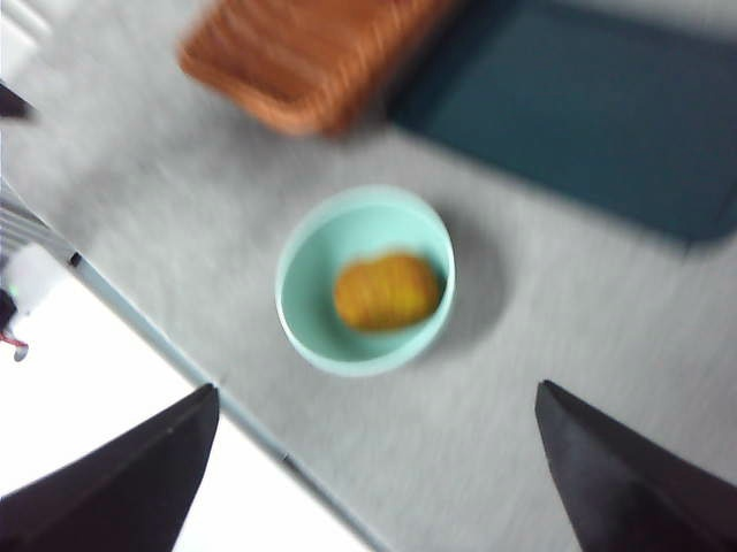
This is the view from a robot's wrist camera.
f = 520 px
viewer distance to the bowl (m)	0.35
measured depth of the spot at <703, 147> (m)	0.33
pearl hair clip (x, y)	not visible
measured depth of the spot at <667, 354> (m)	0.30
